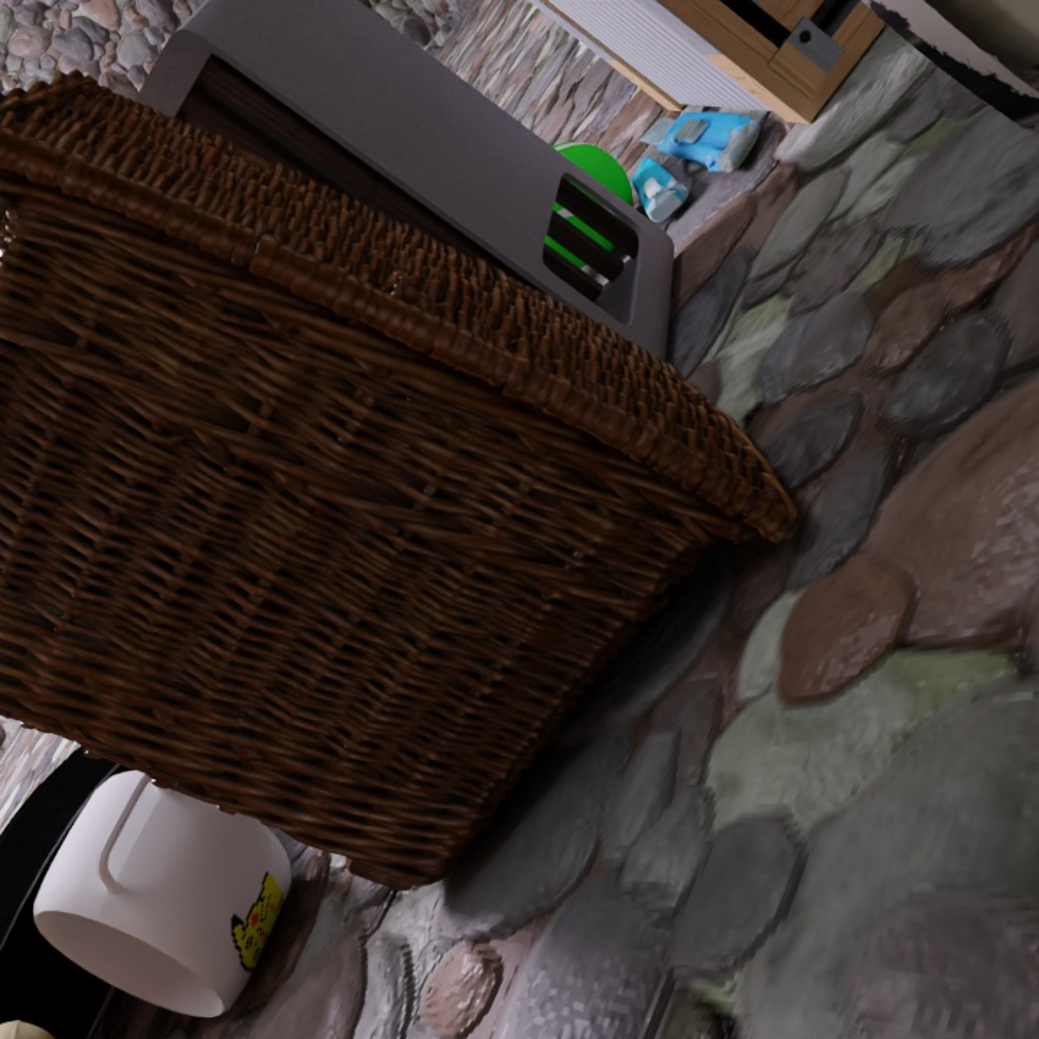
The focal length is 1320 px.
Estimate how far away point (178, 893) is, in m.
0.511
